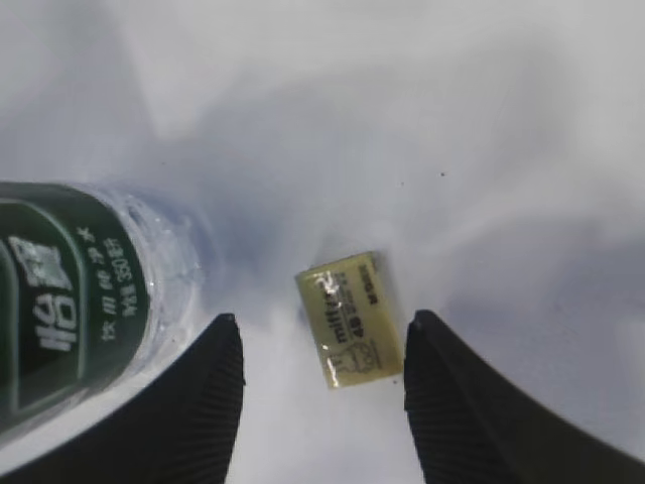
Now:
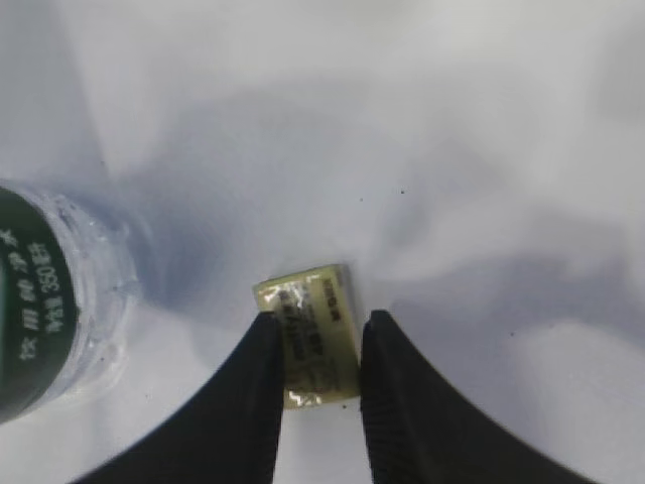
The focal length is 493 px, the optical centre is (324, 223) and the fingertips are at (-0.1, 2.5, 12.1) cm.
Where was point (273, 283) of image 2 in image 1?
[313, 272]
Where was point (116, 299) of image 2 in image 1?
[182, 286]
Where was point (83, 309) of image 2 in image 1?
[153, 295]
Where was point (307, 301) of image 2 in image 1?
[346, 288]
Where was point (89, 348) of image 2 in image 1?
[160, 331]
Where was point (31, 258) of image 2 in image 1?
[107, 252]
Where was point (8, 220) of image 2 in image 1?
[85, 219]
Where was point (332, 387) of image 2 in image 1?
[374, 366]
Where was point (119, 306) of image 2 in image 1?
[185, 292]
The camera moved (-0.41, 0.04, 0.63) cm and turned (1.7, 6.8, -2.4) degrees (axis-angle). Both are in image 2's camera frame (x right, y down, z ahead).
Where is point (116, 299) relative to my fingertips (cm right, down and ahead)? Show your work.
Match in image 1: (182, 286)
Lens distortion: small
Without the rotation = (182, 286) rotated by (-1.7, -6.8, 2.4) degrees = (112, 296)
Parallax in x = 112 − 116 = -4 px, too small to triangulate
Estimated depth ≈ 13.2 cm
Right of the camera = (x − centre x) × depth ÷ focal length = (116 − 324) × 13.2 ÷ 493 = -5.6 cm
Down from the camera = (y − centre y) × depth ÷ focal length = (299 − 223) × 13.2 ÷ 493 = 2.0 cm
Offset = (right, down, depth) − fingertips = (-5.6, 2.0, 13.2) − (-0.1, 2.5, 12.1) = (-5.5, -0.5, 1.1) cm
Between the fingers? no
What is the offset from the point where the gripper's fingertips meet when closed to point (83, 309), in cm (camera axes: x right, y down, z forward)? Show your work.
Match in image 1: (153, 295)
Lens distortion: small
Without the rotation = (153, 295) rotated by (-1.7, -6.8, 2.4) degrees = (80, 305)
Parallax in y = 305 − 309 = -4 px, too small to triangulate
Estimated depth ≈ 11.5 cm
Right of the camera = (x − centre x) × depth ÷ focal length = (83 − 324) × 11.5 ÷ 493 = -5.6 cm
Down from the camera = (y − centre y) × depth ÷ focal length = (309 − 223) × 11.5 ÷ 493 = 2.0 cm
Offset = (right, down, depth) − fingertips = (-5.6, 2.0, 11.5) − (-0.1, 2.5, 12.1) = (-5.5, -0.5, -0.6) cm
Between the fingers? no
